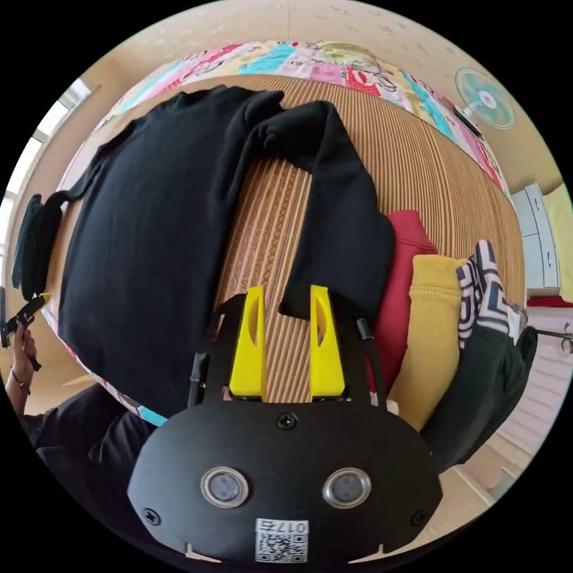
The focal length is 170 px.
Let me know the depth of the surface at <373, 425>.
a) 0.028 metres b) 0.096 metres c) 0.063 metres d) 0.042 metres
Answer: d
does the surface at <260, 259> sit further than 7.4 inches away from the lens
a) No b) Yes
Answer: b
